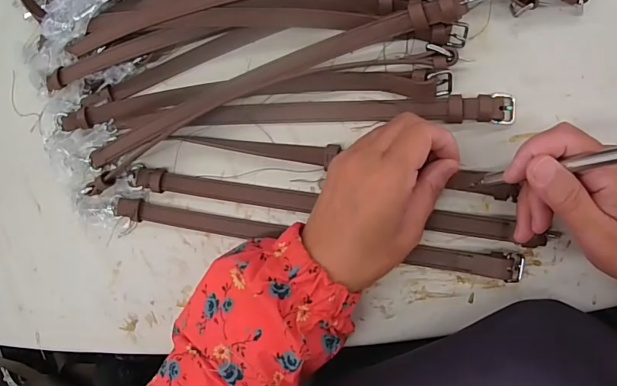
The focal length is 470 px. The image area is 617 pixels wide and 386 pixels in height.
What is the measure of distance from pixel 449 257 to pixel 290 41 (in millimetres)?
203

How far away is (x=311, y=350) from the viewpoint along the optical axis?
28.5 centimetres

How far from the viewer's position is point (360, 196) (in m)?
0.27

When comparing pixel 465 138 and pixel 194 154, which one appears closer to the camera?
pixel 465 138

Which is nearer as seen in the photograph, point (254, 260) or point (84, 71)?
point (254, 260)

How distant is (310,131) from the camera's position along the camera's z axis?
34.9 centimetres

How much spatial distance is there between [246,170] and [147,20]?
147 millimetres

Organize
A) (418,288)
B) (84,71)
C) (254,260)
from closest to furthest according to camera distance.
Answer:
(254,260), (418,288), (84,71)

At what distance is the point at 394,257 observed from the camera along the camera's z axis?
0.29 meters

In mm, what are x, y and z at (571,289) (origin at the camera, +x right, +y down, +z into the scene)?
(189, 72, 297)

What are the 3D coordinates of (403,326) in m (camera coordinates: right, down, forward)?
(0.069, 0.101, 0.336)

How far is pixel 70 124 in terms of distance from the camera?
383mm

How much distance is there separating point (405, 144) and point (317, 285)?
3.95 inches

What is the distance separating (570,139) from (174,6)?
11.61 inches

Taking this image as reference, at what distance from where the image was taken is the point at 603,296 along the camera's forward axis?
0.950 ft

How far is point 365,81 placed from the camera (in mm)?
322

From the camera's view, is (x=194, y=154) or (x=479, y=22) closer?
(x=479, y=22)

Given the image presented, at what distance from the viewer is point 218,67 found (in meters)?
0.37

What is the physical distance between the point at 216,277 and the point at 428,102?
0.629ft

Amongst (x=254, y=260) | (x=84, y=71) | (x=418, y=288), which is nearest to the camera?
(x=254, y=260)

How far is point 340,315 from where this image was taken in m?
0.29

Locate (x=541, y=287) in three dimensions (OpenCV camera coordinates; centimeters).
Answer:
(16.7, 7.1, 30.5)

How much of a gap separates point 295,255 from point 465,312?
13.4 cm
